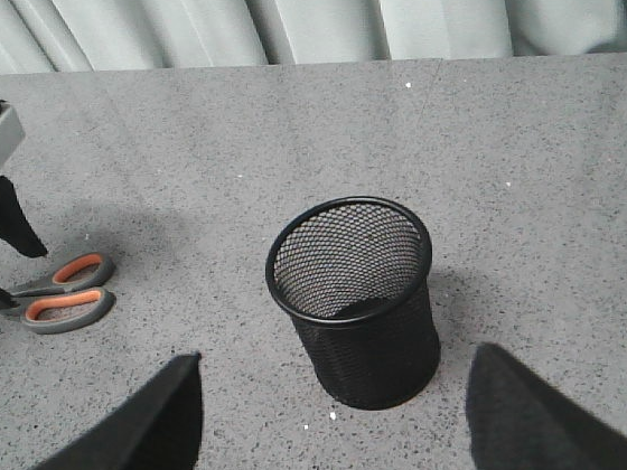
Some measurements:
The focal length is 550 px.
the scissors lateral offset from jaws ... Left: 0.214 metres.
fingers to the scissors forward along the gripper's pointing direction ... 0.301 metres.
